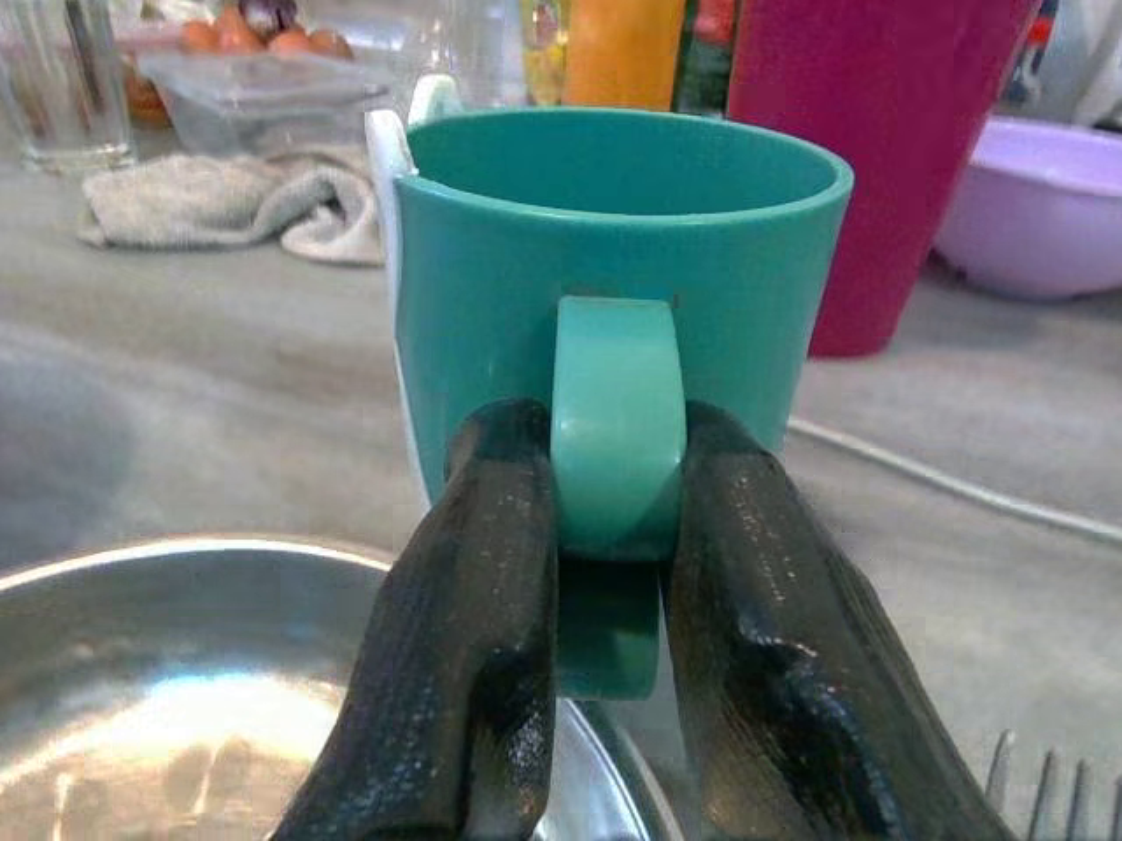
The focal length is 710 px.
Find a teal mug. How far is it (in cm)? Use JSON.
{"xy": [617, 267], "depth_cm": 9.5}
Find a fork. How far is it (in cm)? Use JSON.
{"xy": [1080, 813], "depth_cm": 13.3}
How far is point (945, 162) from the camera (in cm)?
24.1
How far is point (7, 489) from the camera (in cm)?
19.6
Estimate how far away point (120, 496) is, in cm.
19.5
